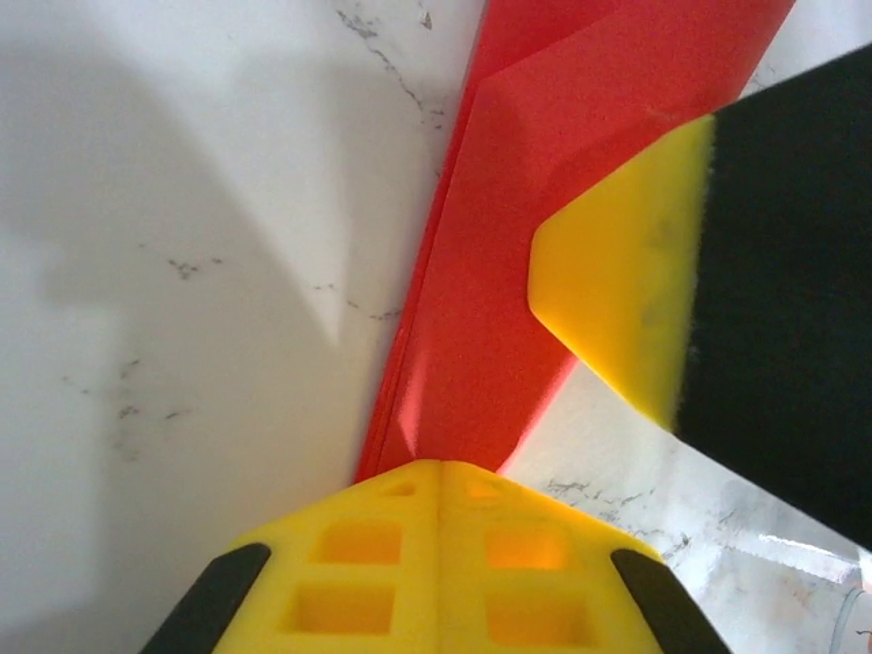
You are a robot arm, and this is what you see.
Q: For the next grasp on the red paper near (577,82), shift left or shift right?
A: right
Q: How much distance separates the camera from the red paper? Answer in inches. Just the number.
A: 4.3
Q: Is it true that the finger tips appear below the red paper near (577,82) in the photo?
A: yes
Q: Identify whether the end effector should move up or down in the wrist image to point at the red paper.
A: up
